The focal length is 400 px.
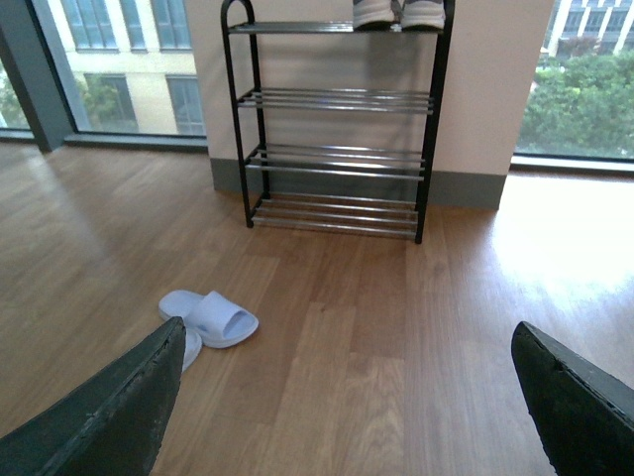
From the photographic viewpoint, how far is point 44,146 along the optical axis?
1648 millimetres

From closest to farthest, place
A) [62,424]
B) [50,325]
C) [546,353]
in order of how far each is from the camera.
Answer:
[62,424] → [546,353] → [50,325]

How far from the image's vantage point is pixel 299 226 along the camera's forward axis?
1123 mm

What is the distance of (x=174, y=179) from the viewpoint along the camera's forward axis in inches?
55.14

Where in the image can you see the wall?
(485, 89)

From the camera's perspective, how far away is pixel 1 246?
105.3cm

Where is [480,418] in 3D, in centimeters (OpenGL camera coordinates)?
(26.1, -28.1, -62.5)

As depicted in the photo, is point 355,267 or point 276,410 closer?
point 276,410

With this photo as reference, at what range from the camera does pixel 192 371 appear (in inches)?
28.11

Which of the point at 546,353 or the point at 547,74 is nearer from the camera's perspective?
the point at 546,353

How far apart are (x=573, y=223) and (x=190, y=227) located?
1.096 m

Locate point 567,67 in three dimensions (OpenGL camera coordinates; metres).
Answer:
(0.828, 0.580, -1.295)

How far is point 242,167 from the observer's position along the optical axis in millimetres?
1098

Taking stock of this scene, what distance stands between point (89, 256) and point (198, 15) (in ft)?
2.278

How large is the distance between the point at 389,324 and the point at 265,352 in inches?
9.93

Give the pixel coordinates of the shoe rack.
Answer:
[337, 99]

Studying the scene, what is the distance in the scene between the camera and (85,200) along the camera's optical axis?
126.9 centimetres

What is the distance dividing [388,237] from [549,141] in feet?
2.649

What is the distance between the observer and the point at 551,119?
137.8 centimetres
